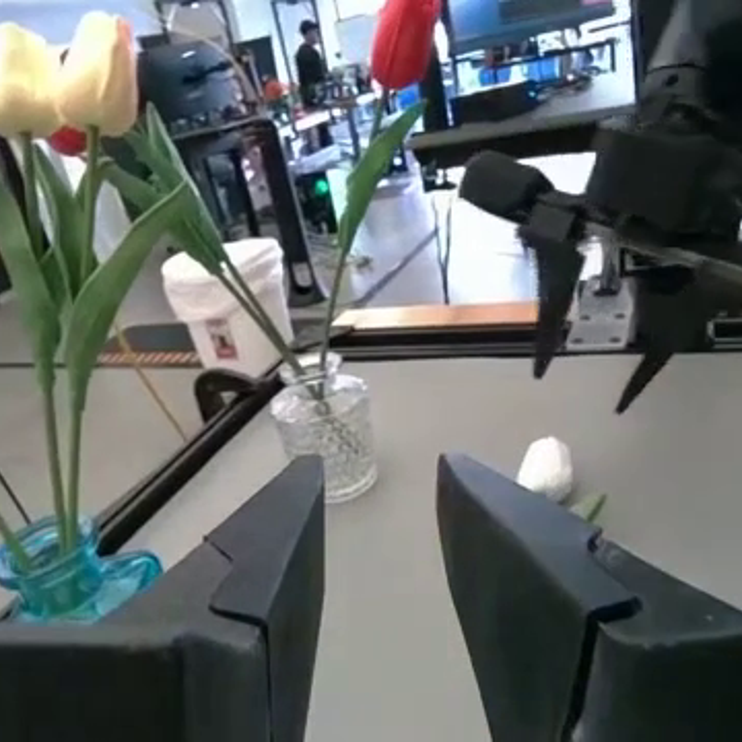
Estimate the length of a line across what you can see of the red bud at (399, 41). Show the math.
Physical size: about 2.8 cm
Edge pixels: (374, 37), (430, 48)
Apparent size = sqrt((430 - 374)^2 + (48 - 37)^2) = 57 px
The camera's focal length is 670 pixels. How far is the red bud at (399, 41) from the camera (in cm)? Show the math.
Depth = focal length * physical size / apparent size = 670 * 2.8 / 57 = 32.9 cm
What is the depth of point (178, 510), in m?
0.525
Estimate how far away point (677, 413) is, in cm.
47.9
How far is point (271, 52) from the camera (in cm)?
492.6
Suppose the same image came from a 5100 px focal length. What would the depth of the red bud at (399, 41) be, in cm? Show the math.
Depth = focal length * physical size / apparent size = 5100 * 2.8 / 57 = 250.5 cm
